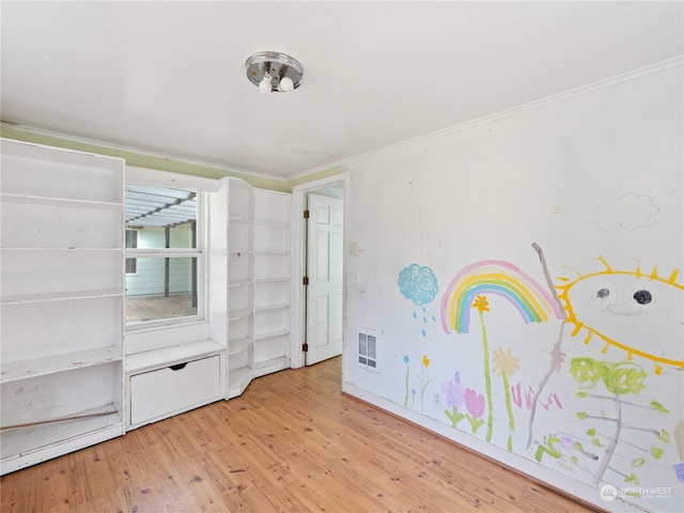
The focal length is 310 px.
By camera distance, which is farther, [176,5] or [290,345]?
[290,345]

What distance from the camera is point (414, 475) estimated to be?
6.56 feet

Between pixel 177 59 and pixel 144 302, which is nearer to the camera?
pixel 177 59

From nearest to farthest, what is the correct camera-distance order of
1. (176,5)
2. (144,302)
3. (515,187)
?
(176,5) → (515,187) → (144,302)

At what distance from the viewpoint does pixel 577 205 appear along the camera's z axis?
1788 millimetres

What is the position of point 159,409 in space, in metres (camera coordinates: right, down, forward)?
(-1.53, 1.28, 2.60)

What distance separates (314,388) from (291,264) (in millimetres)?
1433

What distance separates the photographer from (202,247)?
3264 mm

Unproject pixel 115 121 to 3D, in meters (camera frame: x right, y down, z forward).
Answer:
(-1.63, -0.97, 2.23)

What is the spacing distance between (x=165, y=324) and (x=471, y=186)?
3008 mm

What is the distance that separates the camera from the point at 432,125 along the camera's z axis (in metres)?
2.29

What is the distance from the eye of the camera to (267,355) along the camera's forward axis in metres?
3.73

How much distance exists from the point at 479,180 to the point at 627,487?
6.32ft

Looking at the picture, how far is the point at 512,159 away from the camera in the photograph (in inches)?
80.4

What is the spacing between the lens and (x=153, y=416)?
8.39 ft

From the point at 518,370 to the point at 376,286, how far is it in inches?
49.9

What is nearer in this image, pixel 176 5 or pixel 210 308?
pixel 176 5

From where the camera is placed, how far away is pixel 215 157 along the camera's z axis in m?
3.11

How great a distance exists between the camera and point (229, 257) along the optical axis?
315 cm

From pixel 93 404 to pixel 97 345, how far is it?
20.0 inches

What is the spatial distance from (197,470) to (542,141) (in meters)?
3.04

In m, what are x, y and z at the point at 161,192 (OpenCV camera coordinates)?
(-1.77, -0.63, 3.06)

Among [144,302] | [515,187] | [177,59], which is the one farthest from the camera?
[144,302]
